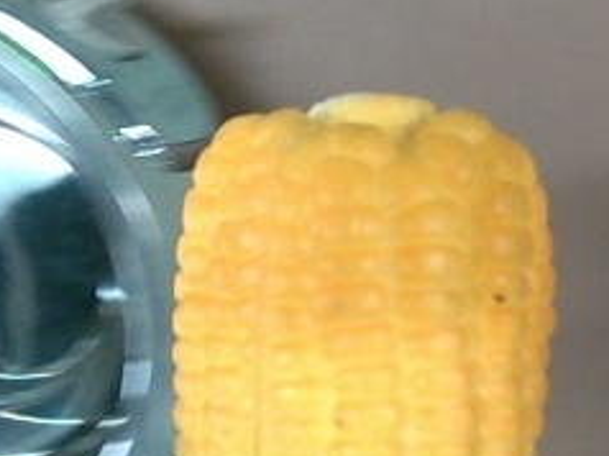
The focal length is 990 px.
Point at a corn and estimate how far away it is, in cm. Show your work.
Pixel: (364, 293)
Edges: (180, 447), (533, 447)
Span in the image = 533 - 180 = 353 px
True span: about 4.4 cm
Depth = focal length * true span / span in the image = 990 * 4.4 / 353 = 12.3 cm
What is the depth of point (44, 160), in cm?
42.4
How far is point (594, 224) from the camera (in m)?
0.458
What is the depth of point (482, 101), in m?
0.450
